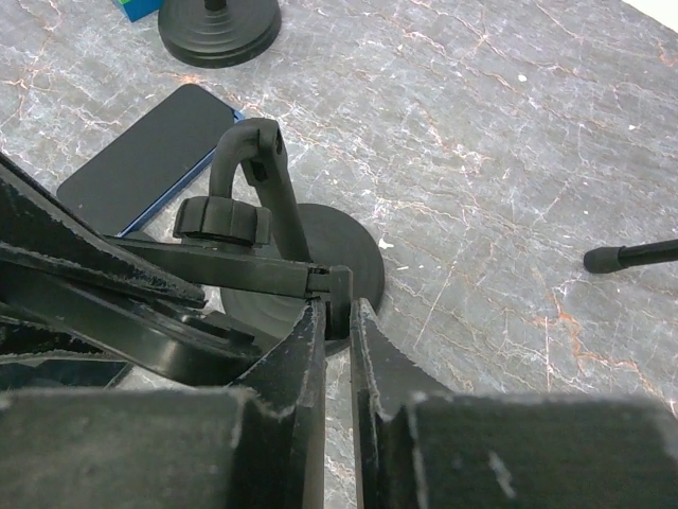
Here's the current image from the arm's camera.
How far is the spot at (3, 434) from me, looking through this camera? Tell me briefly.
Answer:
Somewhere near 3.3 cm.
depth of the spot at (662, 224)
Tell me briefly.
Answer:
Estimated at 33.6 cm.
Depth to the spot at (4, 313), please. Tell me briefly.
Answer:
Estimated at 8.2 cm.
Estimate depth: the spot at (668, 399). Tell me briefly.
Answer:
28.6 cm or so.
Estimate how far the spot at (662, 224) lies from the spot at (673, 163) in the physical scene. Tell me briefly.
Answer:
Estimated: 5.9 cm.
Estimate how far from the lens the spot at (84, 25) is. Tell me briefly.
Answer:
The spot at (84, 25) sits about 43.6 cm away.
